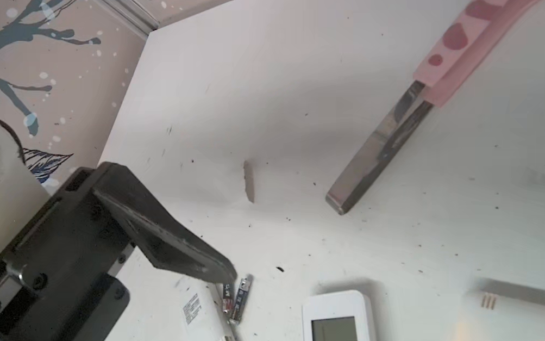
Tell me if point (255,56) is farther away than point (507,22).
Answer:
yep
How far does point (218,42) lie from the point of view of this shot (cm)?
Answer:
57.8
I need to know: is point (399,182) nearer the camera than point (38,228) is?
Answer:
nope
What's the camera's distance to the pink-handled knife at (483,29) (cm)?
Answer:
29.3
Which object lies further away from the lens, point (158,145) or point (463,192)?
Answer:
point (158,145)
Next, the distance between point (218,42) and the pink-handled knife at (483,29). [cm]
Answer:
38.1
